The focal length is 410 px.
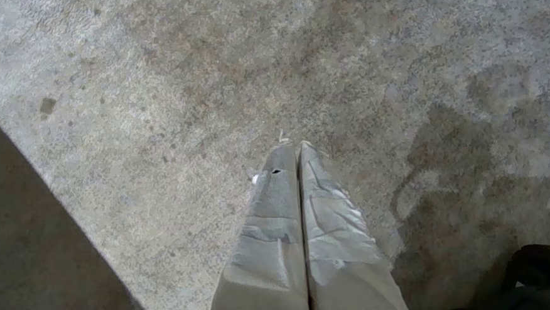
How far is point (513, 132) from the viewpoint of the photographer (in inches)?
20.74

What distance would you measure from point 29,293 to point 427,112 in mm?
587

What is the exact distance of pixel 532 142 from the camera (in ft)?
1.73

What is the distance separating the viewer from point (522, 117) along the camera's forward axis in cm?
52.6

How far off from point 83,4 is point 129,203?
26.0 cm

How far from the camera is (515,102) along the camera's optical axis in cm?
52.4

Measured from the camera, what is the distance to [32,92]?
1.695 feet

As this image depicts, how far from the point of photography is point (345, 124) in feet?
1.72

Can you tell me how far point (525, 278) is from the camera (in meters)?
0.49

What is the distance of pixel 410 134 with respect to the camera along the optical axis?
1.724 feet

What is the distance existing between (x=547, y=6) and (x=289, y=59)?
0.32 meters

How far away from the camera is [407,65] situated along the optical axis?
519 mm

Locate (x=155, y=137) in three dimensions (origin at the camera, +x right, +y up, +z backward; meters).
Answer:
(-0.157, 0.022, -0.522)

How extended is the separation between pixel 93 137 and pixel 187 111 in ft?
0.42

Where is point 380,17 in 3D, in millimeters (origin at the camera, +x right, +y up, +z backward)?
(128, 168, -515)

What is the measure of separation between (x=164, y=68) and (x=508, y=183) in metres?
0.47

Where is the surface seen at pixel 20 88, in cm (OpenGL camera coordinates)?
(-33.3, 8.6, -51.6)

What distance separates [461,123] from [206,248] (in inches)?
14.44
